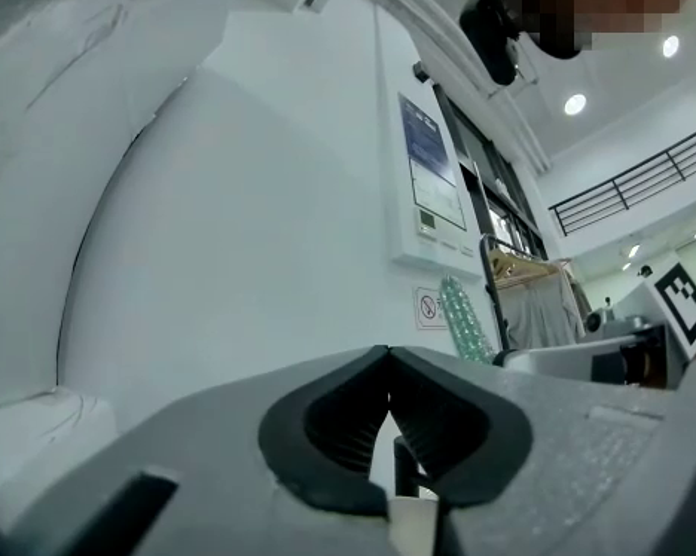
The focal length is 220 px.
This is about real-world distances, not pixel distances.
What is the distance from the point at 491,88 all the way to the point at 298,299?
15.406 ft

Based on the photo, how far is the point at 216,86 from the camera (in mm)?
381

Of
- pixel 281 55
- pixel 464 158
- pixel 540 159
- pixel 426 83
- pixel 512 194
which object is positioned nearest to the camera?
pixel 281 55

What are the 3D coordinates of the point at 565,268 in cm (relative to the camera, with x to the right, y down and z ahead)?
(114.3, -0.2, 86.9)

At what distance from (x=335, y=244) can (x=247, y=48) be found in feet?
2.168

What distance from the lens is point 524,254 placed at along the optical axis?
0.920 m

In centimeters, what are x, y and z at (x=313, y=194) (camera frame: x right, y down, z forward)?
(-8.2, -18.5, 48.1)

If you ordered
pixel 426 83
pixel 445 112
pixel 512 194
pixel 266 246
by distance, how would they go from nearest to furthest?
pixel 266 246 → pixel 426 83 → pixel 445 112 → pixel 512 194

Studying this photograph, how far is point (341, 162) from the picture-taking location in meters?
0.552

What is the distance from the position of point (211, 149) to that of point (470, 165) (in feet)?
7.485

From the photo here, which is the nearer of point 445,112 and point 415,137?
point 415,137

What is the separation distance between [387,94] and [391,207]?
0.605 meters

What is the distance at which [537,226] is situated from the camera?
3.590 m

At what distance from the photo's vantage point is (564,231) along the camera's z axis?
3.605 m

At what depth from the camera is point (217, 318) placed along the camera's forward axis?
328 mm

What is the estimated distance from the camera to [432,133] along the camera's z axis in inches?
34.72

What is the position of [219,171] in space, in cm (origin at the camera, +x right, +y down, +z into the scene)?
(-24.6, -18.7, 37.0)

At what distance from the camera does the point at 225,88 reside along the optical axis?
39.4cm

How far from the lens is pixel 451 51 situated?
2.078 metres

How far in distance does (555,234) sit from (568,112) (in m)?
3.032

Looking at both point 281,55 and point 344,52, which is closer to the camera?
point 281,55

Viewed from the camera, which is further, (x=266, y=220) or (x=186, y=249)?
(x=266, y=220)

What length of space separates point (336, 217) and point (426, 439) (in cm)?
47.2
